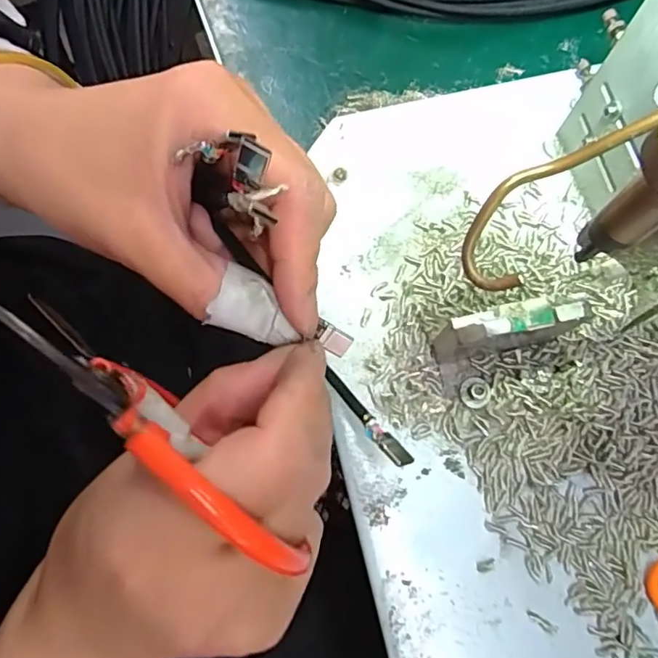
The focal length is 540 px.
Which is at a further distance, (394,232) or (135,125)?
(394,232)

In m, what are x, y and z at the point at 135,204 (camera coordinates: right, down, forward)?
(-0.055, -0.036, 0.157)

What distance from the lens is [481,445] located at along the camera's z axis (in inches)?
8.44

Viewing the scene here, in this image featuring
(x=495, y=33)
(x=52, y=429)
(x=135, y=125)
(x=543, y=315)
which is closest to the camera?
(x=135, y=125)

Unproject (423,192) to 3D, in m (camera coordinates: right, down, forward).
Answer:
(0.043, -0.062, 0.243)

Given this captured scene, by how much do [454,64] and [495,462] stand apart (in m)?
0.200

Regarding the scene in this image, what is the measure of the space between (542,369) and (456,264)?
5.6 centimetres

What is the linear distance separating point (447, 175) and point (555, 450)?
0.414 ft

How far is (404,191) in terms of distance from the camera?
244 millimetres

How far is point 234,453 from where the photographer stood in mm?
132

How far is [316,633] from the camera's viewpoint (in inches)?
16.54

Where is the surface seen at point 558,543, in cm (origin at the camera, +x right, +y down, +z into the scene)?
(8.8, 8.1, 20.7)

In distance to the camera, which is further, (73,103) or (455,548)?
(455,548)

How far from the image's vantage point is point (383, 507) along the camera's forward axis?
0.210 metres

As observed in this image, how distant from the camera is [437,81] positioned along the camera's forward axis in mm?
275

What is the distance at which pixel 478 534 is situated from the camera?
0.208 metres

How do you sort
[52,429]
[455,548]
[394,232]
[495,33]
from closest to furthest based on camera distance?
[455,548] → [394,232] → [495,33] → [52,429]

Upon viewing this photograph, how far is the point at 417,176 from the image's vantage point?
0.245 m

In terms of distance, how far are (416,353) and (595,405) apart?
75 millimetres

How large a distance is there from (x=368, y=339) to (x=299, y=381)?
0.082 m

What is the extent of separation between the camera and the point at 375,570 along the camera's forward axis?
0.204 metres

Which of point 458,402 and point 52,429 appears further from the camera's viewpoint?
point 52,429
